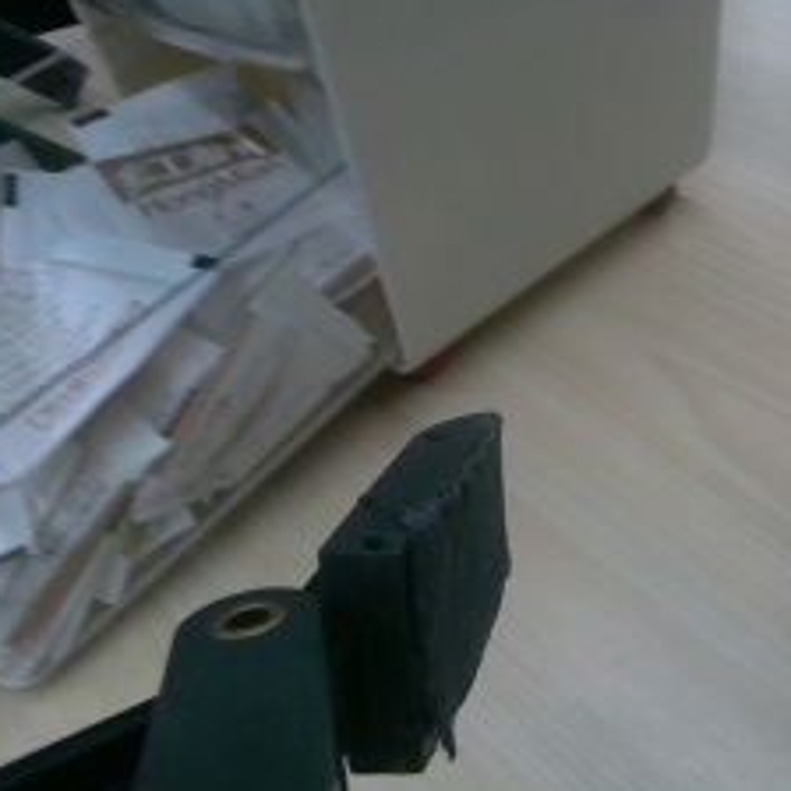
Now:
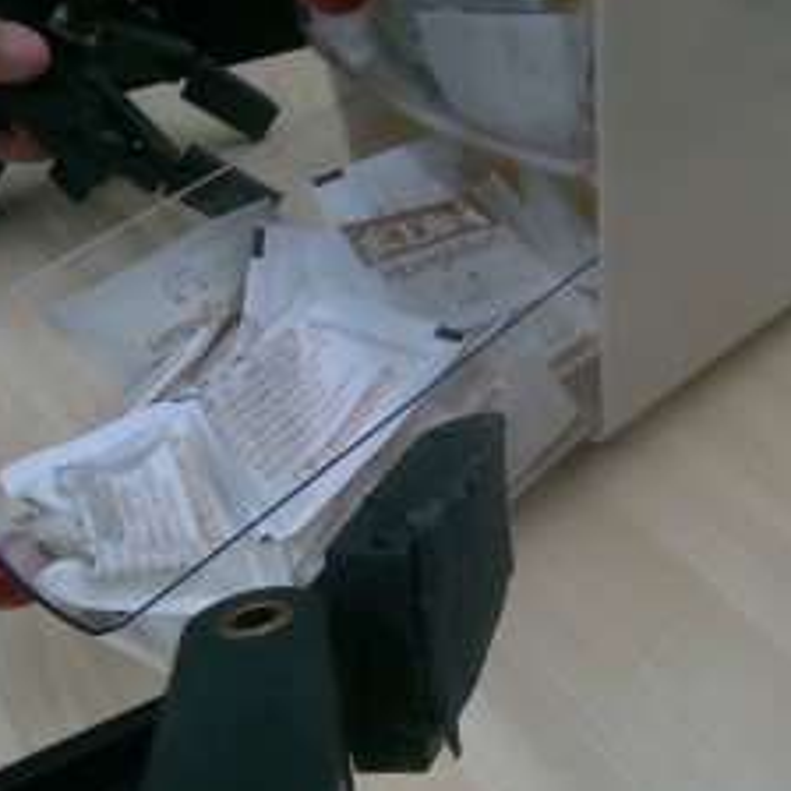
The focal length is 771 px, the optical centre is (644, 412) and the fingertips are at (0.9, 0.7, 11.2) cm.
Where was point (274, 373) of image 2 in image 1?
out of view
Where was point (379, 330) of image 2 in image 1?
[131, 264]
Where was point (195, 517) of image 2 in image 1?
out of view
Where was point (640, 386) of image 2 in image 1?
[442, 310]
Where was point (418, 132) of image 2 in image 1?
[191, 63]
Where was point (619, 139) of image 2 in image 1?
[335, 25]
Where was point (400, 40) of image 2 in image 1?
out of view
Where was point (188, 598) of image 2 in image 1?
out of view
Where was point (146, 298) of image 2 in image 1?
out of view
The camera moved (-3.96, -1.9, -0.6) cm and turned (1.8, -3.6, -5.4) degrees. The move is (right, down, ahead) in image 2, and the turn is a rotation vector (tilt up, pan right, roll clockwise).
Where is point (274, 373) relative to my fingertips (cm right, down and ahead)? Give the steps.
Same point in image 1: out of view, so can't triangulate
Estimated depth ≈ 18.1 cm
Right of the camera = (x - centre x) × depth / focal length = (274 - 644) × 18.1 / 771 = -8.7 cm
Down from the camera = (y - centre y) × depth / focal length = (373 - 412) × 18.1 / 771 = -0.9 cm
Offset = (right, down, depth) - fingertips = (-8.7, -0.9, 18.1) - (0.9, 0.7, 11.2) = (-9.6, -1.6, 6.9) cm
Would the fingertips close on that exact spot? no
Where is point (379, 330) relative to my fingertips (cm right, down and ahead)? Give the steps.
Same point in image 1: (131, 264)
Lens distortion: small
Without the rotation = (131, 264) rotated by (-1.8, 3.6, 5.4) degrees = (215, 251)
Parallax in x = 215 - 379 = -164 px
Pixels from centre = 215 - 644 = -429 px
Depth = (focal length × move right - pixels from centre × move ahead) / parallax = (771 × (-3.96) - (-429) × (-0.6)) / (-164) = (-3053.16 - 257.4) / (-164) = -3310.56 / (-164) = 20.2 cm
Right of the camera = (x - centre x) × depth / focal length = (379 - 644) × 20.2 / 771 = -6.9 cm
Down from the camera = (y - centre y) × depth / focal length = (330 - 412) × 20.2 / 771 = -2.1 cm
Offset = (right, down, depth) - fingertips = (-6.9, -2.1, 20.2) - (0.9, 0.7, 11.2) = (-7.8, -2.8, 9.0) cm
Would the fingertips close on that exact spot? no
